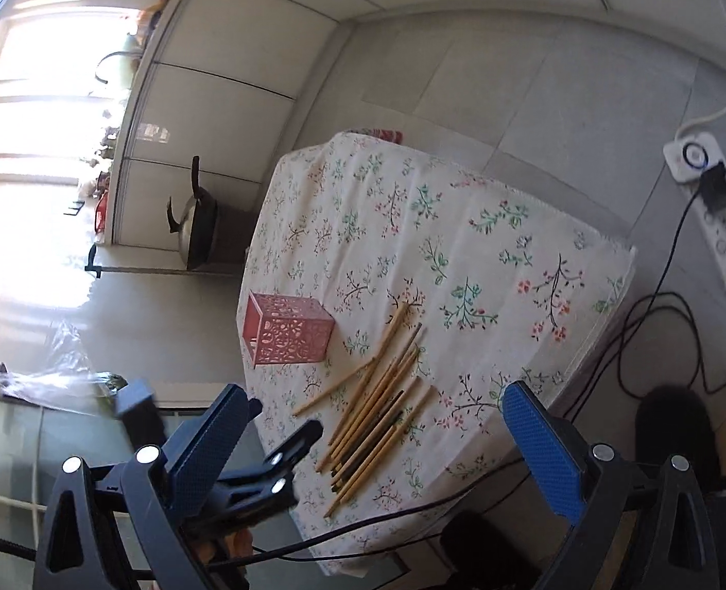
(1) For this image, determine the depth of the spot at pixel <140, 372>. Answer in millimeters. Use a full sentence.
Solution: The camera sees the spot at pixel <140, 372> at a depth of 745 millimeters.
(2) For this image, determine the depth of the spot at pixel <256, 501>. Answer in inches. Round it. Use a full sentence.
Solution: The spot at pixel <256, 501> has a depth from the camera of 6 inches.
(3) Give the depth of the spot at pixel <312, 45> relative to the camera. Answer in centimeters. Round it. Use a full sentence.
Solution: Along the camera's viewing axis, the spot at pixel <312, 45> is 101 centimeters out.
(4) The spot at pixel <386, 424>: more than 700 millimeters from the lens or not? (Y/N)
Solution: N
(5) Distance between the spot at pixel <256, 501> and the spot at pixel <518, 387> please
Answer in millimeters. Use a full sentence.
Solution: The estimated distance from the spot at pixel <518, 387> to the spot at pixel <256, 501> is 167 millimeters.
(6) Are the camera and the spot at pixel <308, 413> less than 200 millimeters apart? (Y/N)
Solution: N
